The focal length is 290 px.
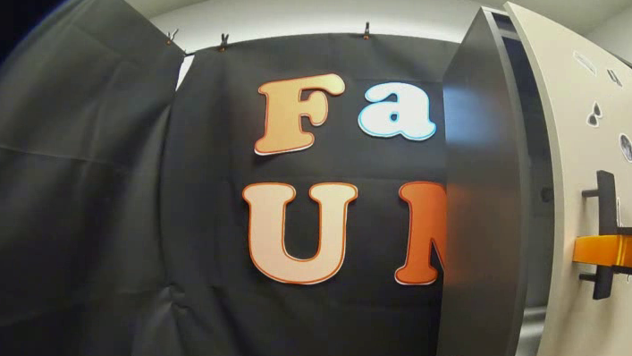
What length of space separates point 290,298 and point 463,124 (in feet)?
2.11

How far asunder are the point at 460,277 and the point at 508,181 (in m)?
0.25

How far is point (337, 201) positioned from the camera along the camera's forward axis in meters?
0.73

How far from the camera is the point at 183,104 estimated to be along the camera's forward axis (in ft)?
2.95

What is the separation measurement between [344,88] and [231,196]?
1.656 feet

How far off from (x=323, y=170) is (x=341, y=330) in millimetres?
494

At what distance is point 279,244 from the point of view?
0.74m

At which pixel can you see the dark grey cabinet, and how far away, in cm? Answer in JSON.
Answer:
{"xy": [483, 206], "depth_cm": 38.4}

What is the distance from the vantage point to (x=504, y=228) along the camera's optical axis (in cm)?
30.4

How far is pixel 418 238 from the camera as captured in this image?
659 mm

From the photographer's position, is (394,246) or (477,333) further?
(394,246)

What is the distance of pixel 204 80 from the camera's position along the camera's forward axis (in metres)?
0.93

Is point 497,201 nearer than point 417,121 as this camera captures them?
Yes

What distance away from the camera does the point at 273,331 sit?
70.7 centimetres

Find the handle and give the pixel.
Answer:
[607,201]

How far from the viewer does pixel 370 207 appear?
713 millimetres

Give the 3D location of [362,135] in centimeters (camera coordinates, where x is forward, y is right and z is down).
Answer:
(79.7, 12.7, -13.9)

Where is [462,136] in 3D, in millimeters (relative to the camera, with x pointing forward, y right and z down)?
(504, 279, -104)

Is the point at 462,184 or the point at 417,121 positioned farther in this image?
the point at 417,121
